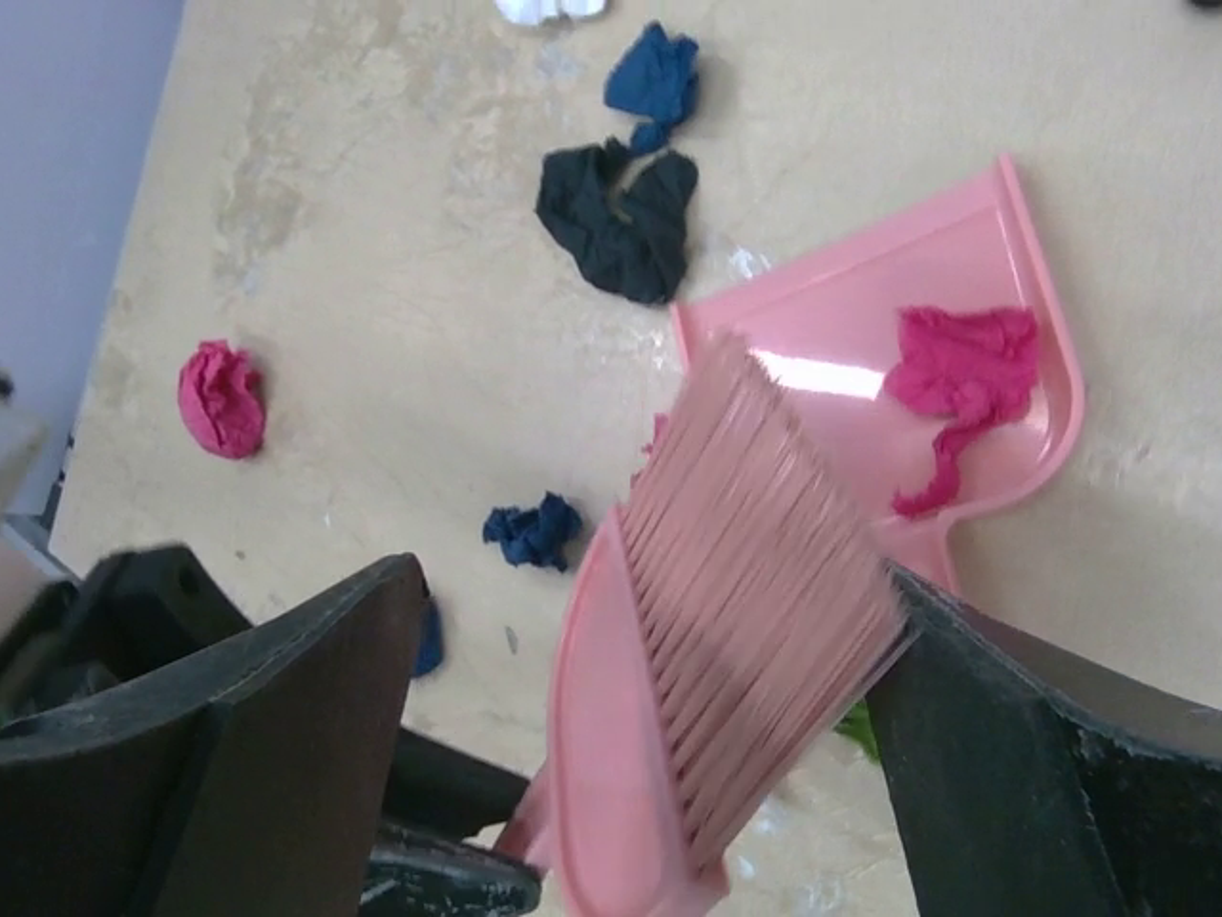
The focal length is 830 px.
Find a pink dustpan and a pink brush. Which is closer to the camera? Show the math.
Pink dustpan: at (951, 256), depth ≈ 31.4 cm
Pink brush: at (732, 635), depth ≈ 15.6 cm
Comparison: 15.6 < 31.4
Closer: pink brush
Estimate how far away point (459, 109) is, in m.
0.446
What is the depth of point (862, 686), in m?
0.126
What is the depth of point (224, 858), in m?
0.077
